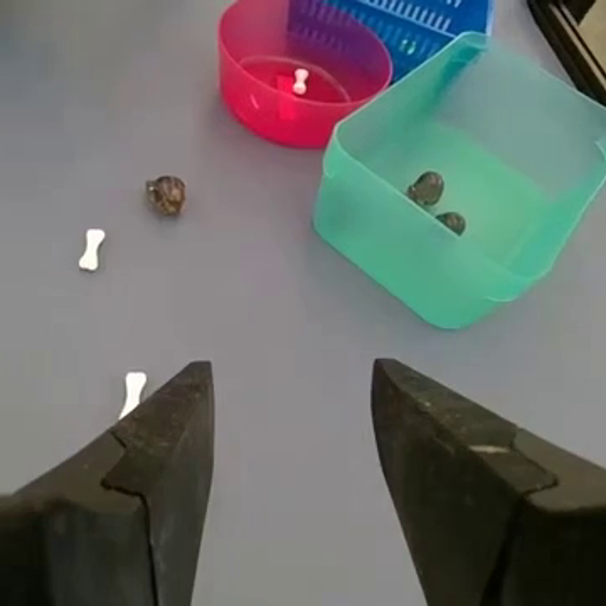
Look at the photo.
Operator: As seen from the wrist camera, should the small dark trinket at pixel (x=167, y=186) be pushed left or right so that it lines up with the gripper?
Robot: Right.
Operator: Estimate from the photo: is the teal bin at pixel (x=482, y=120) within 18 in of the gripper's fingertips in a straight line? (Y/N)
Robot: Y.
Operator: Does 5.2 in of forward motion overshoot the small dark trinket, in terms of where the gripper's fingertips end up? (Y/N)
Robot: N.
